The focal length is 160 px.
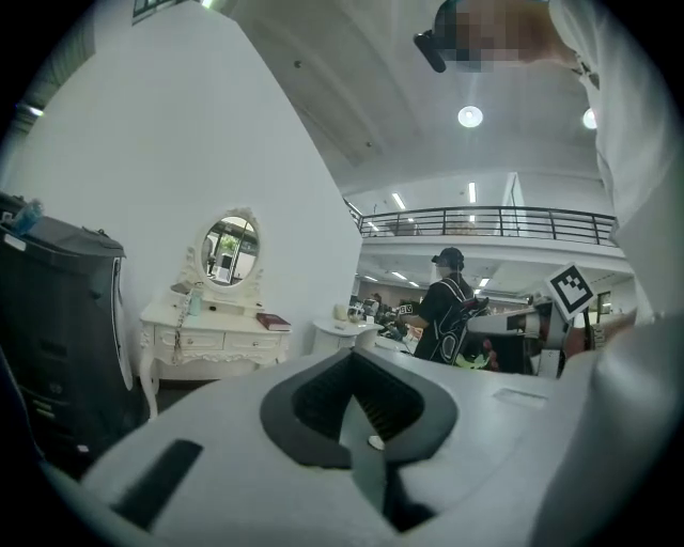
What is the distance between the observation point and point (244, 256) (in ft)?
4.101

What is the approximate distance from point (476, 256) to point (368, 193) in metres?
3.944

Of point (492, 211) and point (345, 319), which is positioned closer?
point (345, 319)

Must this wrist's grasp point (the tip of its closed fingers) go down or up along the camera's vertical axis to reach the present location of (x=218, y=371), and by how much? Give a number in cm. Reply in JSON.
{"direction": "down", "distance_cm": 81.8}

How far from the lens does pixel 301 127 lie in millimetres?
1420

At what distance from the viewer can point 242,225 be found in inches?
47.09

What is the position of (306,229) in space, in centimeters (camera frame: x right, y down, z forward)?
(-42.8, -47.8, 169.0)

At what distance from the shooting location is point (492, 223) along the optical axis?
2992 mm

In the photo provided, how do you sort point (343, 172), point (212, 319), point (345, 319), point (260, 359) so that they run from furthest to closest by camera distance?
point (343, 172) → point (345, 319) → point (260, 359) → point (212, 319)

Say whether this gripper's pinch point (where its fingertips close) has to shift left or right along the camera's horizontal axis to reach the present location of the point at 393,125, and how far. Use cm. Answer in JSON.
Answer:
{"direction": "right", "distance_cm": 127.9}

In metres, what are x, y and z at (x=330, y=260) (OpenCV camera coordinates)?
(-0.192, -0.168, 2.058)

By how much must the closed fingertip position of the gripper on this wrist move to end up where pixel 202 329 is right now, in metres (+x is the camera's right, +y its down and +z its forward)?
(-0.807, 0.262, 0.593)

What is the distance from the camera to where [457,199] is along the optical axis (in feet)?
13.957

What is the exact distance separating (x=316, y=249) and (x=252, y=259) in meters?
0.740

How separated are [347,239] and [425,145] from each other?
12.797ft

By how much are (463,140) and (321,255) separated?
474.2cm

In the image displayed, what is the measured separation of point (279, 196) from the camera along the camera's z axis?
138.7 cm

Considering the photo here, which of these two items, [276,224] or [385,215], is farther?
[385,215]

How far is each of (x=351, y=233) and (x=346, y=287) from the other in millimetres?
812

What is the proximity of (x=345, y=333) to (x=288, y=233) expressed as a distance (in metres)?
1.149

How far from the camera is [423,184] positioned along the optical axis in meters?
4.375

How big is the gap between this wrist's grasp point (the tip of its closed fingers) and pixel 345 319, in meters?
2.154

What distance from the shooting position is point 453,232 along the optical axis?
136.57 inches

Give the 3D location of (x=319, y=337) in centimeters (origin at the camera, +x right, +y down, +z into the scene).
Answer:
(-28.1, 67.3, 162.2)

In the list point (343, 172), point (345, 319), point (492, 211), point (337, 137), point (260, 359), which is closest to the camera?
point (260, 359)

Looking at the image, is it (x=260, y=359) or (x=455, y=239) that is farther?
(x=455, y=239)

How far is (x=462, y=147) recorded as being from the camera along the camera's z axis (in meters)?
3.078
